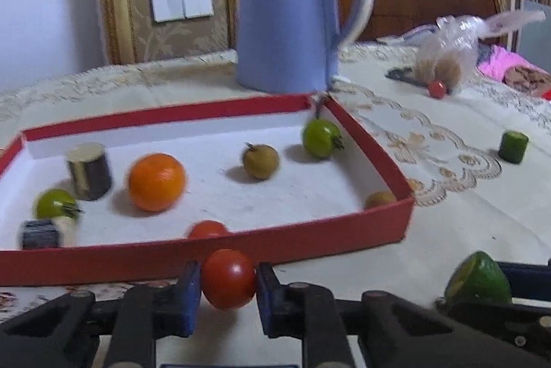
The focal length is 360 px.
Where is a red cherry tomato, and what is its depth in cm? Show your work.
Location: (229, 279)
Edge pixels: (228, 248), (228, 309)
Span in the image = 309 - 248 = 61 px
Physical span ≈ 2.5 cm
Distance = focal length * physical span / span in the image = 360 * 2.5 / 61 = 14.8 cm
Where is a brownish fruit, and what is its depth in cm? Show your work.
Location: (260, 161)
Edge pixels: (242, 161), (279, 163)
Span in the image = sqrt((279 - 242)^2 + (163 - 161)^2) = 37 px
Physical span ≈ 2.9 cm
Distance = focal length * physical span / span in the image = 360 * 2.9 / 37 = 28.2 cm
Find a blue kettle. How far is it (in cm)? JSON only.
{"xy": [293, 10], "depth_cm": 40.7}
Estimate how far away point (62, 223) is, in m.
0.194
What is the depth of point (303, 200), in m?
0.259
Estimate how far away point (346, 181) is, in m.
0.277
